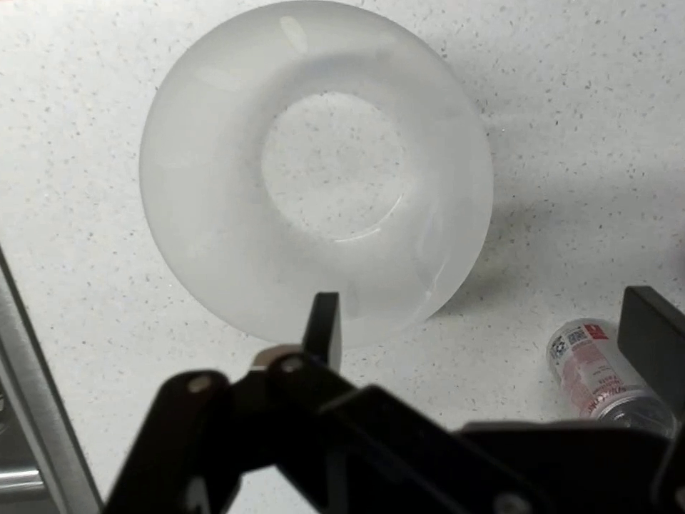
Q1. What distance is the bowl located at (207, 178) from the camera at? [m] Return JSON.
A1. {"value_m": 0.322}

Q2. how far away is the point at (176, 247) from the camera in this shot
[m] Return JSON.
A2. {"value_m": 0.306}

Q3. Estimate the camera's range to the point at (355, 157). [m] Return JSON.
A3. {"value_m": 0.369}

